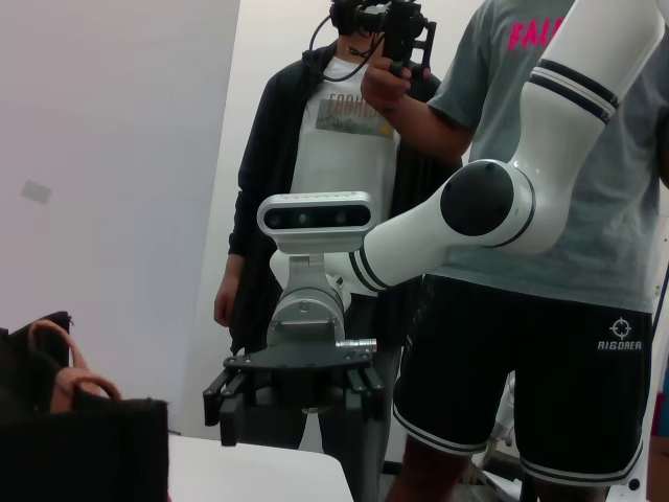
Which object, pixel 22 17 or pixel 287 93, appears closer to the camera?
pixel 22 17

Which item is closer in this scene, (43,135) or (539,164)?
(539,164)

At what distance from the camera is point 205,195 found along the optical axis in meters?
0.869

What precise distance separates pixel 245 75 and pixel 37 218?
56.26 inches

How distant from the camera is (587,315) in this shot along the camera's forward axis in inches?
31.57

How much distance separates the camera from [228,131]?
2.123 meters

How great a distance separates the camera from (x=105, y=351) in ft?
2.799

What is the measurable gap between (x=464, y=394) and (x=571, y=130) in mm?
475

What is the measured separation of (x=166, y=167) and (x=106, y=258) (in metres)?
0.143

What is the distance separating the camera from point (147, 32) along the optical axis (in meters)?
0.823

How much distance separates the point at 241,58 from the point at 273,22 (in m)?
0.167

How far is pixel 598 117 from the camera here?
54.0cm

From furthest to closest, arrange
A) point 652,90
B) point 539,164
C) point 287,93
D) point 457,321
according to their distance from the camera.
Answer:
point 287,93 > point 457,321 > point 652,90 > point 539,164

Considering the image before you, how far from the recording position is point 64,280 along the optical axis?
830 millimetres

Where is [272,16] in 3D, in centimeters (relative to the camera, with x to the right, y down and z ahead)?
(-18.5, -79.9, 215.5)

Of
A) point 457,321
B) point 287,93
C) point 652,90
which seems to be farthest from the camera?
point 287,93

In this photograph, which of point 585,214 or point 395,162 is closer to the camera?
point 585,214

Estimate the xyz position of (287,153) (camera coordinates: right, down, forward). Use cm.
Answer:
(-7.9, -20.3, 128.3)

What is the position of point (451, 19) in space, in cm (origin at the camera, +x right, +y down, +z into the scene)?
(39.2, -74.5, 203.9)

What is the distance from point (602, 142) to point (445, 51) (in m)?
1.379

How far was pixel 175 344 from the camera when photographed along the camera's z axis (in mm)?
876

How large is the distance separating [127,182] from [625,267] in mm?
640

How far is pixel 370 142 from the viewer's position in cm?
125.4
